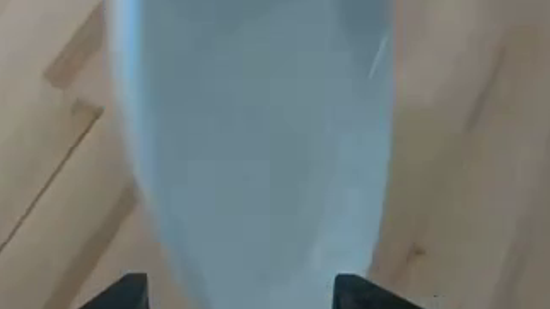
At what distance from the camera does point [26, 243] appear? (Unit: centimeters) Roughly is fine.
Answer:
25 cm
Estimate depth: point [497, 217]. (Unit: centimeters) Roughly is fine.
Answer:
31 cm
How far is point [77, 197] from me, looking through this camera? (Unit: centimeters) Roughly is fine.
Answer:
27 cm
distance from point [77, 197] to point [446, 250]? (Unit: centimeters) Roughly is fine.
Answer:
19 cm
How far does the camera sit from point [520, 239]? (Unit: centimeters) Roughly is fine.
Answer:
30 cm
Point [409, 2] and point [446, 250]: which is further from the camera?
Answer:
point [409, 2]
distance from camera to point [9, 274]? (Unit: centimeters) Roughly is fine.
Answer:
25 cm
